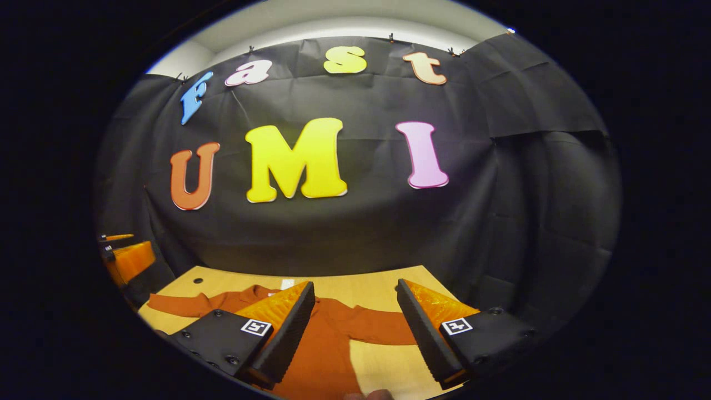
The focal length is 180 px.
Query: hey which is further back, the spot at (497, 149) or the spot at (331, 86)
Result: the spot at (497, 149)
Query: How much is the distance from the spot at (331, 86) to the spot at (469, 163)? A rough figure will do. Write numbers in words.
Result: sixty-nine centimetres
Query: What's the depth of the spot at (285, 296) in this frame? A rough figure will do. Write numbers in words.
Result: eleven centimetres
